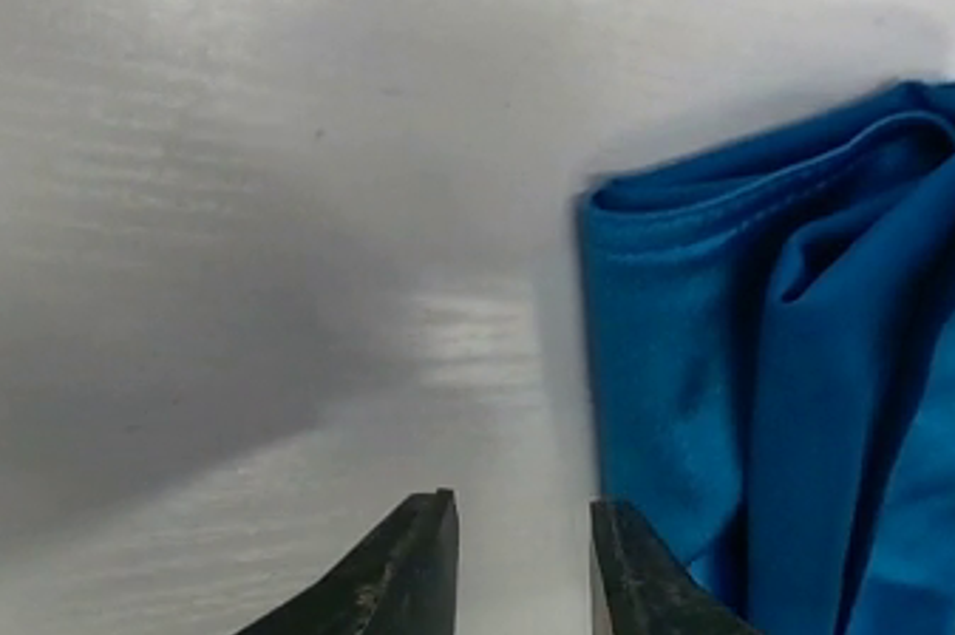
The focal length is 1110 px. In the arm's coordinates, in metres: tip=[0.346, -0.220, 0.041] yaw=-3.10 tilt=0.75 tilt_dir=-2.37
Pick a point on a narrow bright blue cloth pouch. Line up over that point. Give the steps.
Narrow bright blue cloth pouch: at (803, 287)
Where the gripper would land: (412, 435)
Error right in the picture ~ 0.054 m
Error up in the picture ~ 0.022 m
Picture right, in the arm's axes = (cos(yaw), sin(yaw)) = (cos(-3.10), sin(-3.10)) = (-0.999, -0.042)
Picture up, in the arm's axes = (-sin(yaw), cos(yaw)) = (0.042, -0.999)
Move = error right * picture right + error up * picture up = 0.054 * (-0.999, -0.042) + 0.022 * (0.042, -0.999) = (-0.053, -0.024) m
Target = tip + move = (0.346, -0.220) + (-0.053, -0.024) = (0.293, -0.244) m
Length of the move = sqrt((-0.053)**2 + (-0.024)**2) = 0.058 m
Already lined up (within 0.02 m)? 0.058 >= 0.02, so no
